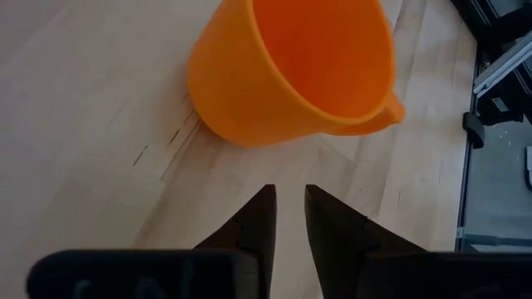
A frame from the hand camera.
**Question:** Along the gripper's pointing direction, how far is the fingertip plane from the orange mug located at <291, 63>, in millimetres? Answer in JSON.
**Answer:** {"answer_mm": 89}

